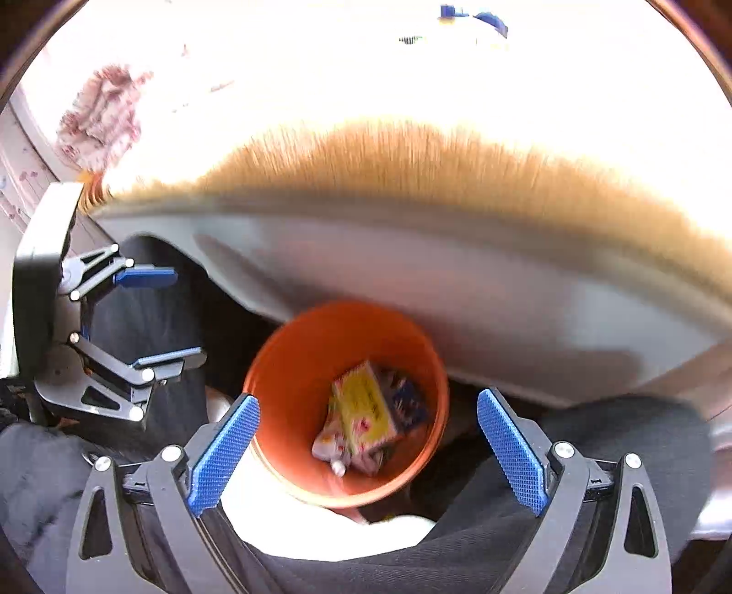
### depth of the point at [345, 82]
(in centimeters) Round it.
The depth is 11 cm.

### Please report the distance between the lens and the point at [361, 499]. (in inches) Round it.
Roughly 9 in from the viewpoint.

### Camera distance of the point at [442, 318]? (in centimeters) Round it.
About 29 cm from the camera.

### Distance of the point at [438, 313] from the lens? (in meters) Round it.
The point at [438, 313] sits about 0.28 m away.

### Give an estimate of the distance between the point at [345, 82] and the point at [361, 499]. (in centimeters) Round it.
Just about 33 cm.

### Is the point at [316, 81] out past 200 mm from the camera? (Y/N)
N

